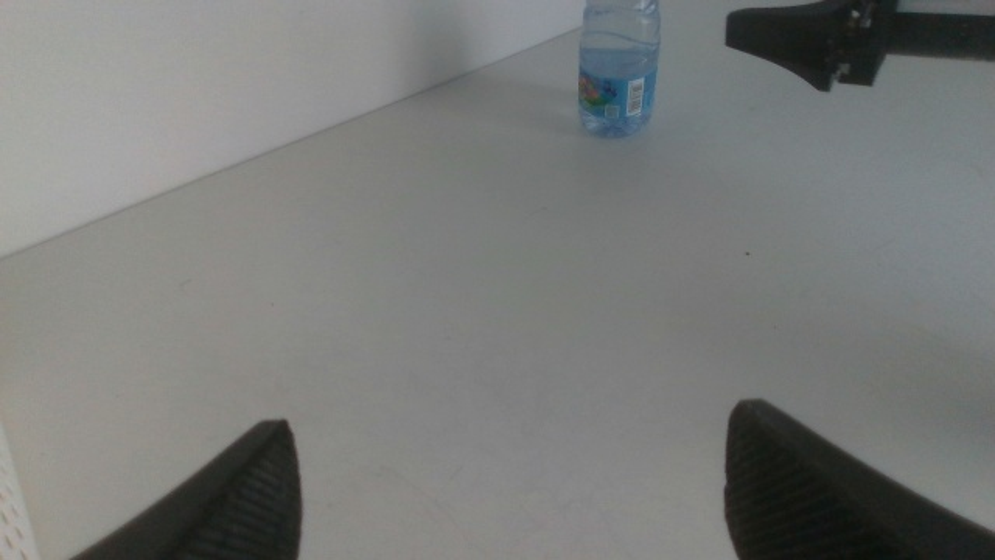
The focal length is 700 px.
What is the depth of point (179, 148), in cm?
58.7
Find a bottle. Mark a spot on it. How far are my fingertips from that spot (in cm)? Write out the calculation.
Where the fingertips would meet: pixel (521, 462), depth ≈ 11.9 cm
Bottle: pixel (621, 70), depth ≈ 56.6 cm
Forward = object depth - fingertip depth = 56.6 - 11.9 = 44.7 cm
Right of the fingertips ≈ 9.5 cm
Down from the fingertips ≈ -19.8 cm
Distance = √(forward² + right² + down²) = √(44.7² + 9.5² + (-19.8)²) = 49.8 cm
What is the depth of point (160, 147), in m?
0.58
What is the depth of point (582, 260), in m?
0.52
